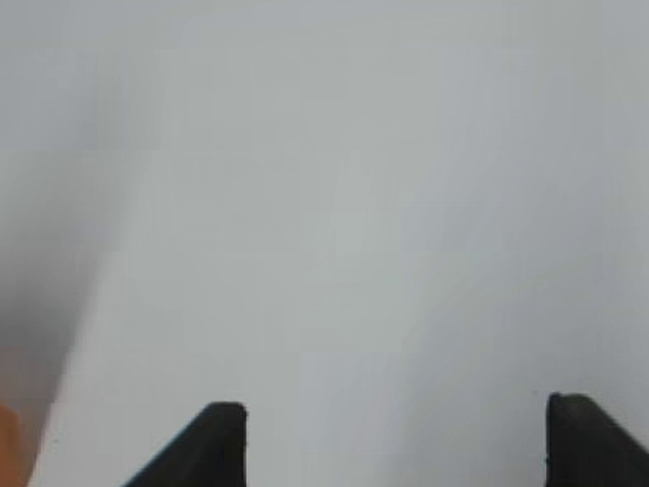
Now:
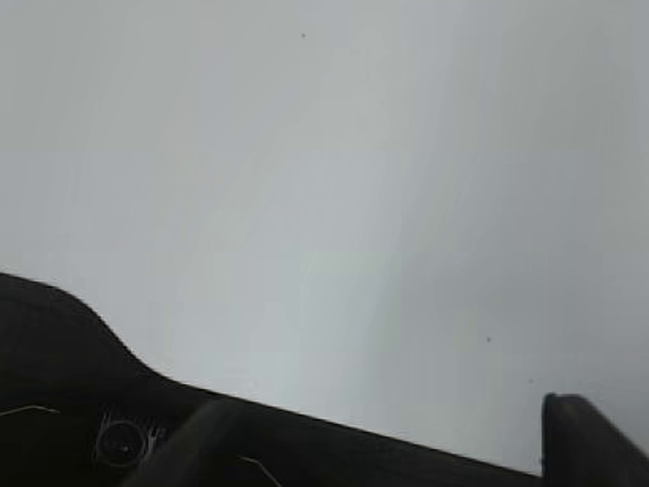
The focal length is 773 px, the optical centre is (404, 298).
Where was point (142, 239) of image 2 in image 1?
out of view
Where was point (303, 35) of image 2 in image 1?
out of view
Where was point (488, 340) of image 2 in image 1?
out of view
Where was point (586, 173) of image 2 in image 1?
out of view
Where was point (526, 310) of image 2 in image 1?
out of view
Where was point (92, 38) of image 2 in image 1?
out of view
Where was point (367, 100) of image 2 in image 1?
out of view
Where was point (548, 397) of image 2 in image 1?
on the gripper
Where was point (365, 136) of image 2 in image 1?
out of view
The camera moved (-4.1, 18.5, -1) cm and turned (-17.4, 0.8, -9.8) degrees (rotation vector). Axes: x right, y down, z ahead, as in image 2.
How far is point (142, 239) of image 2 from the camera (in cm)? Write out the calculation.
In image 1: out of view, so can't triangulate
Estimated depth: about 30.6 cm
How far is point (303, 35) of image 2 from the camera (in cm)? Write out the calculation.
In image 1: out of view, so can't triangulate
Estimated depth: about 31.8 cm
